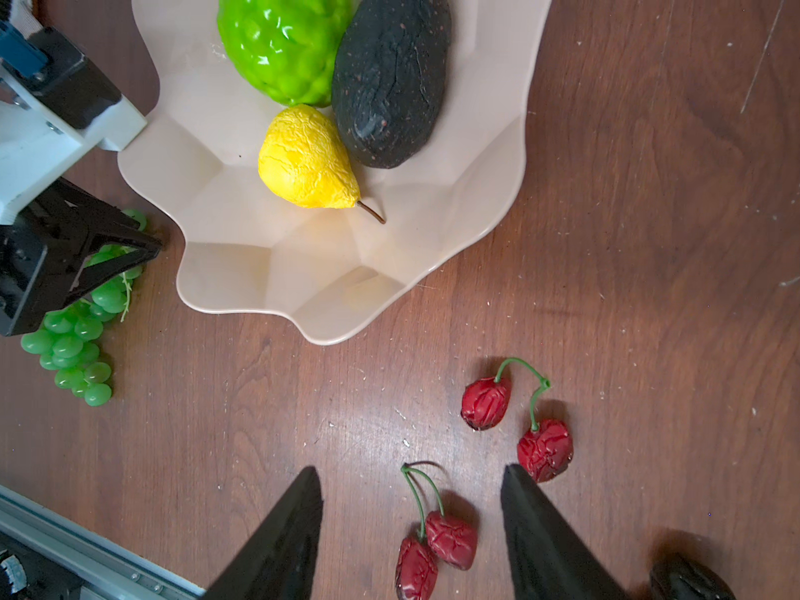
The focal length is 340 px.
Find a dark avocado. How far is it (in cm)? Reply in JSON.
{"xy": [392, 51], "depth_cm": 15.5}
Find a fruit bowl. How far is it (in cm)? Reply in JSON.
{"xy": [319, 267], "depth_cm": 20.8}
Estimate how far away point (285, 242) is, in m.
0.224
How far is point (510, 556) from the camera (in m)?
0.092
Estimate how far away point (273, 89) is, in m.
0.186
